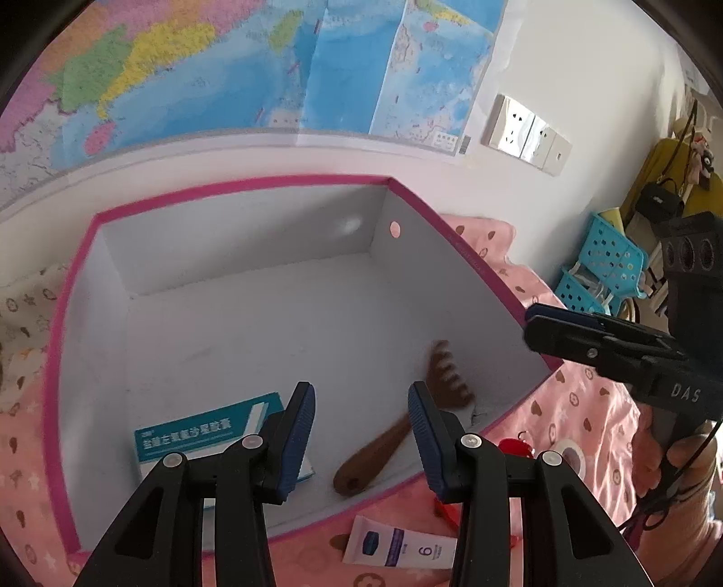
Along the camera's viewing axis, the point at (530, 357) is 6.8 inches out.
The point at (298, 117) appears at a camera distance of 8.0 inches.
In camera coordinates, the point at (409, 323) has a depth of 10.9 inches.
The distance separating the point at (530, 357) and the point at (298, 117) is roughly 11.1 inches.
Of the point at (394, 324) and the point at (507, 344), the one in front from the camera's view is the point at (507, 344).
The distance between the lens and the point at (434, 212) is 9.0 inches.
